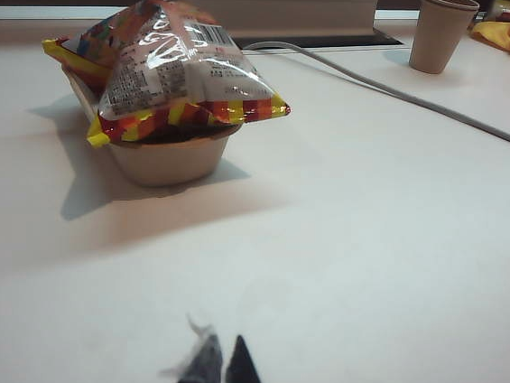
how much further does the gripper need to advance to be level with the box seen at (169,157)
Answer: 0.204 m along the approach axis.
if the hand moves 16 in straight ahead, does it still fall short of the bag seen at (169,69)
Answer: No.
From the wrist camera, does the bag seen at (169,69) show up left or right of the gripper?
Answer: From what I can see, left.
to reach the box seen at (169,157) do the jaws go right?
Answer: No.
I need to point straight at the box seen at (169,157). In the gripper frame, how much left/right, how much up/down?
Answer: It's 0.062 m left and 0.046 m down.
